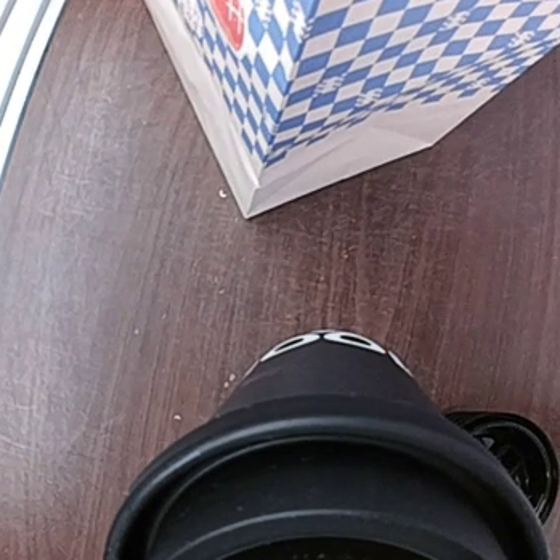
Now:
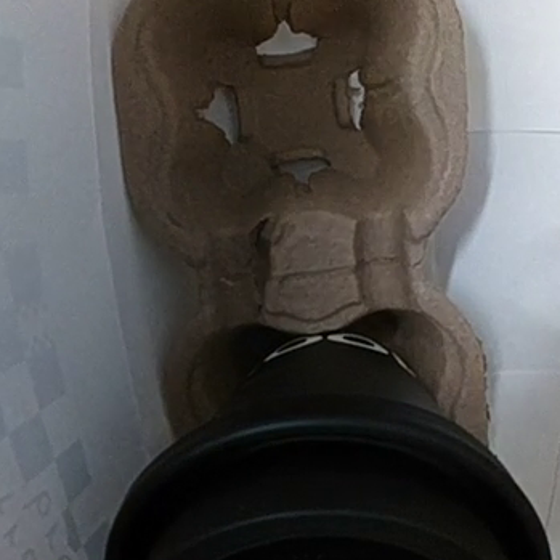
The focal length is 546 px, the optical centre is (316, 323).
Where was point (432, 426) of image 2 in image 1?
on the gripper
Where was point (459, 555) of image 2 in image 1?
on the gripper
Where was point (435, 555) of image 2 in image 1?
on the gripper
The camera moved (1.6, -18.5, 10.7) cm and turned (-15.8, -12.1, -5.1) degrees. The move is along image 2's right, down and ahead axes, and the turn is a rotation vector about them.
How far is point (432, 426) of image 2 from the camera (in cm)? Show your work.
Same point in image 1: it moves with the camera, so can't triangulate
Depth by eye ≈ 8.4 cm
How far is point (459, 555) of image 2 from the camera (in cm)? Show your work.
Same point in image 1: it moves with the camera, so can't triangulate
Depth by eye ≈ 7.3 cm
